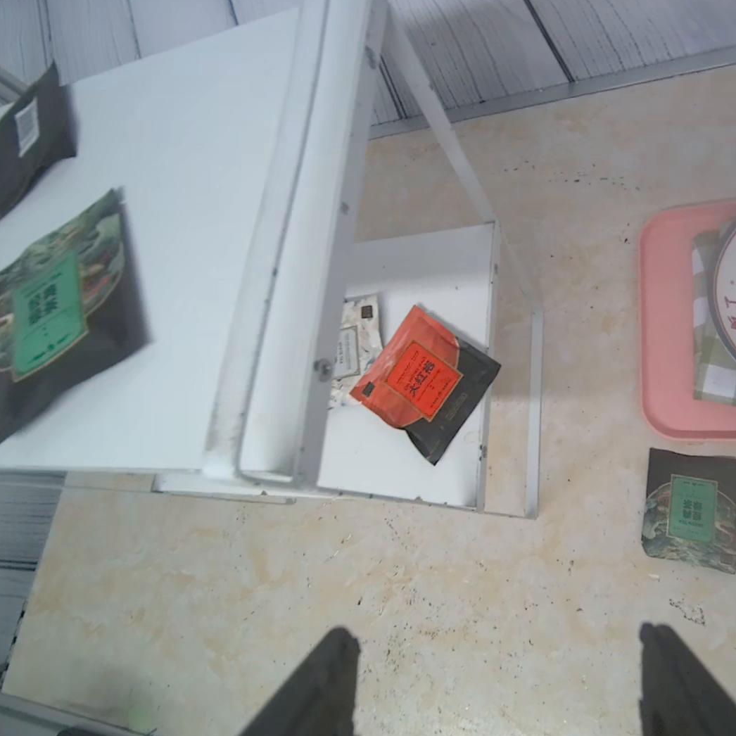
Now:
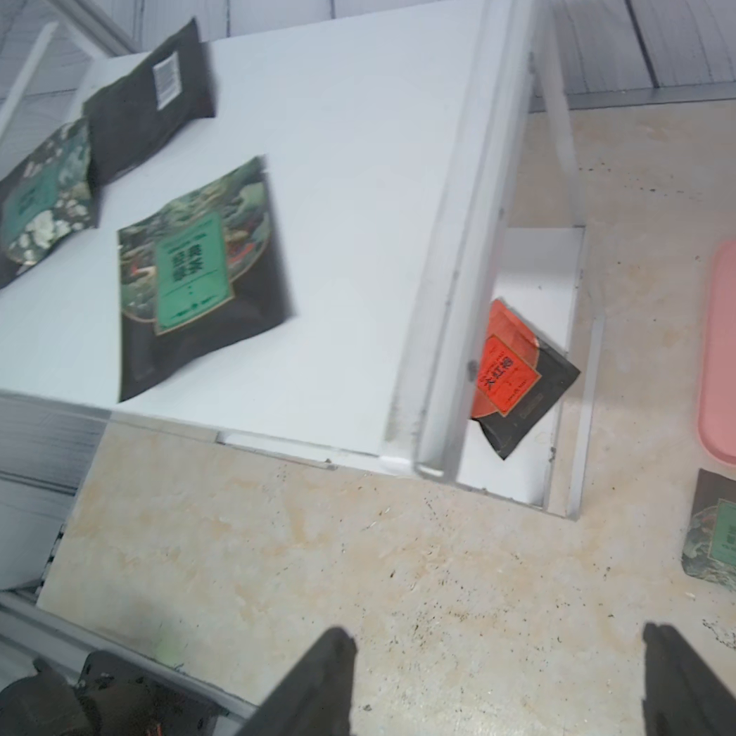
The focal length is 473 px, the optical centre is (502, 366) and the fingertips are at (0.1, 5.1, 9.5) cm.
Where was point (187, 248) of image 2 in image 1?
[42, 290]
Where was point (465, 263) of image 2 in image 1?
[285, 258]
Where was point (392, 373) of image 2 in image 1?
[214, 381]
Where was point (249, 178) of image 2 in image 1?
[106, 211]
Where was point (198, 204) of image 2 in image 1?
[56, 244]
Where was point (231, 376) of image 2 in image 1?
[92, 413]
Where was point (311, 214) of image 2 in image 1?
[167, 239]
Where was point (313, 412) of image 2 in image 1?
[169, 437]
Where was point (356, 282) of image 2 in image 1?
[207, 298]
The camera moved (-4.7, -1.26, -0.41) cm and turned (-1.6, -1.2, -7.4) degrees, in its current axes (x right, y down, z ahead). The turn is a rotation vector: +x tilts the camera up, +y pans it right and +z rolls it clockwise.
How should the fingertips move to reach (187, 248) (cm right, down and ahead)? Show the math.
Same point in image 1: (42, 290)
Lens distortion: small
Without the rotation = (42, 290) rotated by (1.6, 1.2, 7.4) degrees = (72, 221)
Parallax in x = 72 - 187 = -115 px
Pixels from centre = 72 - 502 = -430 px
Depth = (focal length · move right - pixels from centre · move ahead) / parallax = (473 · (-4.7) - (-430) · (-0.41)) / (-115) = (-2223.1 - 176.3) / (-115) = -2399.4 / (-115) = 20.9 cm
Right of the camera ≈ -13.9 cm
Down from the camera ≈ -4.9 cm
Offset = (right, down, depth) - fingertips = (-13.9, -4.9, 20.9) - (0.1, 5.1, 9.5) = (-14.0, -10.0, 11.4) cm
Between the fingers? no
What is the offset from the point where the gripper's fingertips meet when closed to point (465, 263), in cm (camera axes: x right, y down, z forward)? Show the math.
Same point in image 1: (285, 258)
Lens distortion: small
Without the rotation = (285, 258) rotated by (1.6, 1.2, 7.4) degrees = (312, 219)
Parallax in x = 312 - 465 = -153 px
Pixels from centre = 312 - 502 = -190 px
Depth = (focal length · move right - pixels from centre · move ahead) / parallax = (473 · (-4.7) - (-190) · (-0.41)) / (-153) = (-2223.1 - 77.9) / (-153) = -2301 / (-153) = 15.0 cm
Right of the camera ≈ -1.2 cm
Down from the camera ≈ -3.1 cm
Offset = (right, down, depth) - fingertips = (-1.2, -3.1, 15.0) - (0.1, 5.1, 9.5) = (-1.3, -8.2, 5.5) cm
Between the fingers? no
